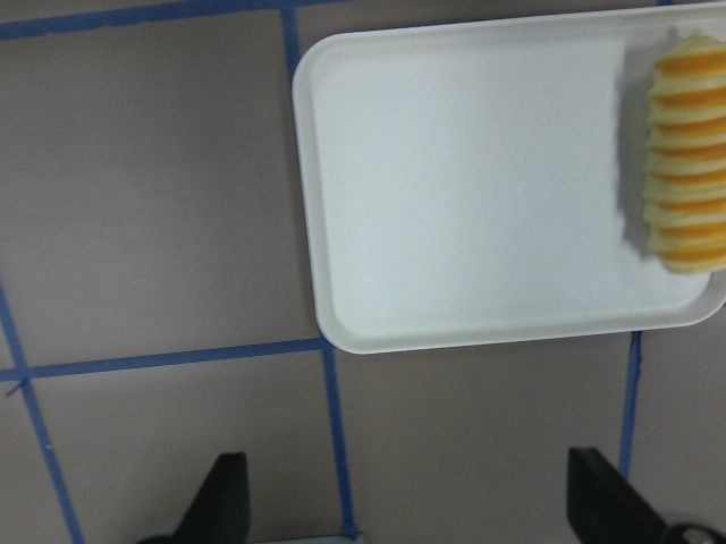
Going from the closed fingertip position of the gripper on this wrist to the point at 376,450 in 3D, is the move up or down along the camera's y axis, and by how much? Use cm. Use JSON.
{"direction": "down", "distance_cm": 9.2}

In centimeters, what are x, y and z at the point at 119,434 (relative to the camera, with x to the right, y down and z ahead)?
(-20.1, 13.3, 43.2)

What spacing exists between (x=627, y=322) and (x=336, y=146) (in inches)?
10.10

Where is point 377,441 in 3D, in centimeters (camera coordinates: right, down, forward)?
(1.0, 14.1, 43.9)

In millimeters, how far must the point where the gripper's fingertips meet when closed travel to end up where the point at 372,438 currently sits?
289

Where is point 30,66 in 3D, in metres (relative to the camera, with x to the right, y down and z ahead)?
(-0.217, -0.133, 0.339)

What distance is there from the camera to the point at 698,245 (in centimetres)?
34.8

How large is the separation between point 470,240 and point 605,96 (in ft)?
0.427

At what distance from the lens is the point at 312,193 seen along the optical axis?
368 millimetres

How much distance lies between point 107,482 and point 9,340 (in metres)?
0.144

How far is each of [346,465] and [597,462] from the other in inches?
13.50

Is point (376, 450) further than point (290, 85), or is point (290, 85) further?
point (376, 450)

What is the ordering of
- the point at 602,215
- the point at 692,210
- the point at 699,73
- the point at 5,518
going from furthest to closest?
the point at 5,518 > the point at 602,215 > the point at 692,210 > the point at 699,73

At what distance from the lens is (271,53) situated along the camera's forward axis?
341 mm

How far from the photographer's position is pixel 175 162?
361 millimetres

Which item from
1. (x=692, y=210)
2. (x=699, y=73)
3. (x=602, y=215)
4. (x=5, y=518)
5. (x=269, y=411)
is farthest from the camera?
(x=5, y=518)

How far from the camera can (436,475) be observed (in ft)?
1.482

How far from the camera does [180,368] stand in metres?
0.413

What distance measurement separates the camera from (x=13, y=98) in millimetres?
345

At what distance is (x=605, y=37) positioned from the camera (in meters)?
0.340

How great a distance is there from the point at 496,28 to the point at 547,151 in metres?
0.088

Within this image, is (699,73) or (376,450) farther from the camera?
(376,450)

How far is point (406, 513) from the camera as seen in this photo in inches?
18.30

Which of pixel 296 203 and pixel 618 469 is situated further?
pixel 618 469

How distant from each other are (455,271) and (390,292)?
50 millimetres

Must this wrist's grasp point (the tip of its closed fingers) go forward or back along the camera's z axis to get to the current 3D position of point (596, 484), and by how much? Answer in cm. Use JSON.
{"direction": "back", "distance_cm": 3.3}

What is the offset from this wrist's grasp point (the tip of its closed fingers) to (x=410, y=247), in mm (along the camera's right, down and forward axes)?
(21, -75, 223)
